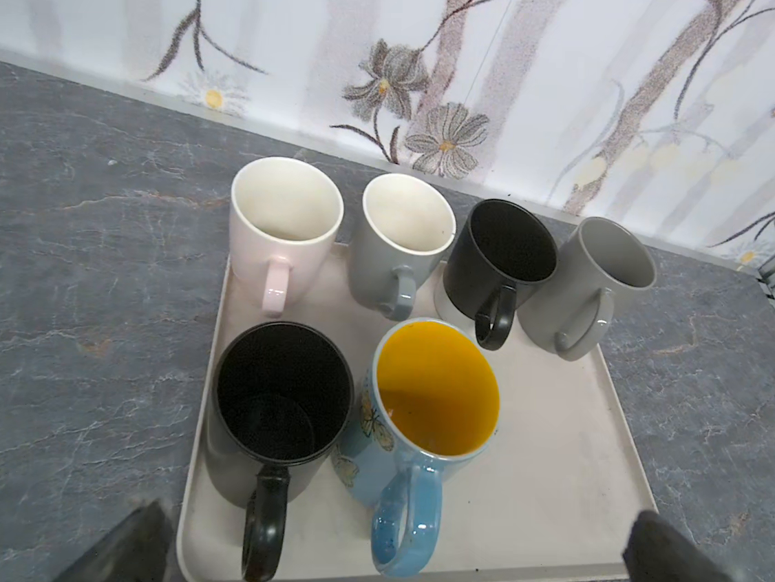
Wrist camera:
- What direction should the gripper shift laterally to get closer to the black mug located at column 281, row 397?
- Left
- In the picture, would the beige tray located at column 543, row 505 be moved right or left to get to the pale pink mug located at column 286, row 204?
- Left
- For reaching the pale pink mug located at column 286, row 204, does the beige tray located at column 543, row 505 go up or down in the picture?
- Up
- Which vertical direction in the frame gets the black mug located at column 281, row 397 over to the pale pink mug located at column 286, row 204?
- Up
- Is a 500 millimeters forward movement of the gripper going to undershoot the pale pink mug located at column 286, row 204 with the fingertips?
- No
